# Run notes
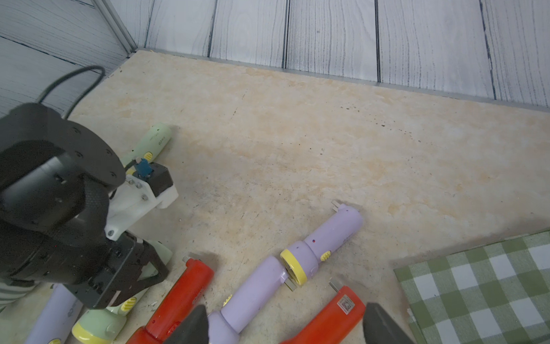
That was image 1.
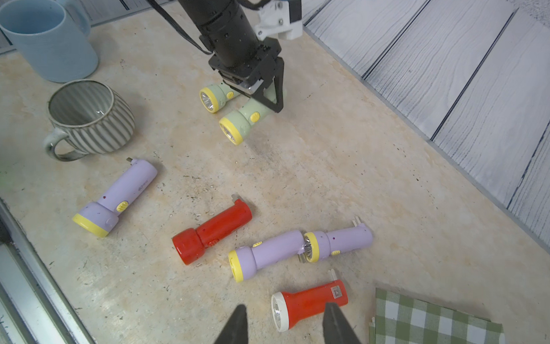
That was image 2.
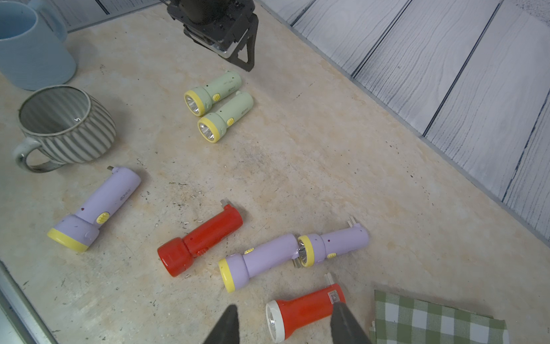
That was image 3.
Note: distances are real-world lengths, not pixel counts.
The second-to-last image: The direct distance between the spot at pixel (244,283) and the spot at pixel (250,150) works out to 22.4 cm.
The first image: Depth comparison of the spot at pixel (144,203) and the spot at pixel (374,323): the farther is the spot at pixel (144,203).
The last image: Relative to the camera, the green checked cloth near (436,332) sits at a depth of 31.8 cm.
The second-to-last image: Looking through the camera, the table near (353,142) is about 49.0 cm away.
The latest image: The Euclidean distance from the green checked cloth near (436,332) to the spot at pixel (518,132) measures 38.8 cm.
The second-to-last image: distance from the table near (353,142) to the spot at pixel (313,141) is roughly 9.4 cm
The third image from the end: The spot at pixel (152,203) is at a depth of 26.4 cm.
